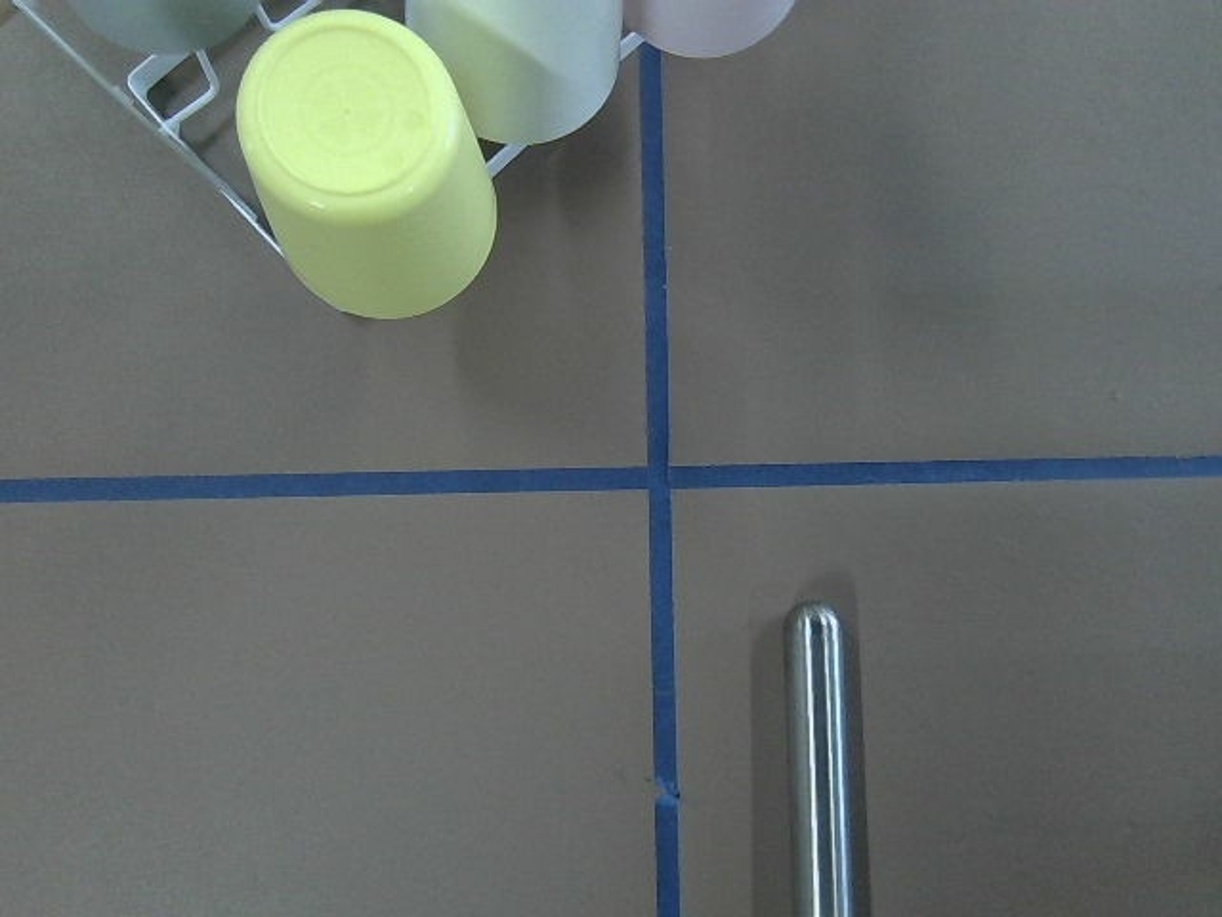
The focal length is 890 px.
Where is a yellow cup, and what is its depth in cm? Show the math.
Position in the image: (354, 128)
Opposite edges: (265, 206), (468, 122)
Apparent size = √((468 - 265)² + (206 - 122)²) = 220 px
Actual size ≈ 5.9 cm
Distance = focal length · actual size / apparent size = 890 · 5.9 / 220 = 23.9 cm
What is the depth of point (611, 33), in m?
0.292
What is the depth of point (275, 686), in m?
0.376
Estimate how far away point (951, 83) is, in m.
0.398
